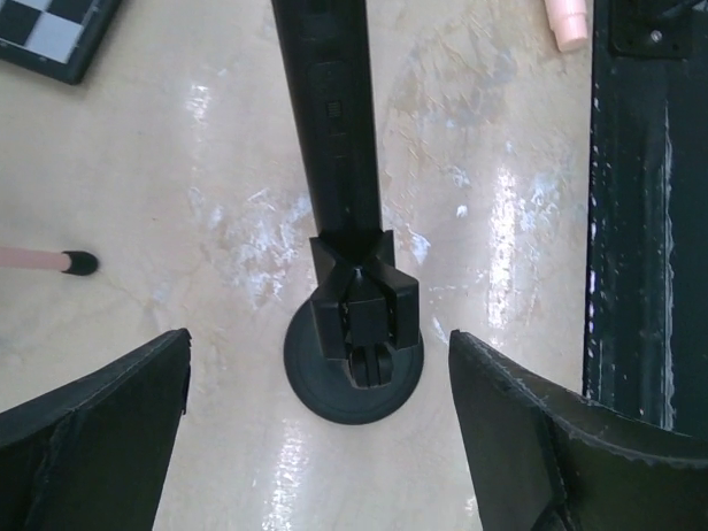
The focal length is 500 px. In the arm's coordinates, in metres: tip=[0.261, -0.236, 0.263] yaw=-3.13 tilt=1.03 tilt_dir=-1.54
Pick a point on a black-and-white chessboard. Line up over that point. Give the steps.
Black-and-white chessboard: at (33, 22)
Where the gripper would land: (324, 343)
Error right in the picture ≈ -0.255 m
Error up in the picture ≈ 0.266 m
Picture right, in the arm's axes = (cos(yaw), sin(yaw)) = (cos(-3.13), sin(-3.13)) = (-1.000, -0.012)
Picture up, in the arm's axes = (-sin(yaw), cos(yaw)) = (0.012, -1.000)
Move = error right * picture right + error up * picture up = -0.255 * (-1.000, -0.012) + 0.266 * (0.012, -1.000) = (0.258, -0.263) m
Goal = tip + move = (0.261, -0.236) + (0.258, -0.263) = (0.519, -0.499) m
Distance to move = sqrt(0.258^2 + (-0.263)^2) = 0.368 m
Lined up already (within 0.02 m)? 0.368 >= 0.02, so no
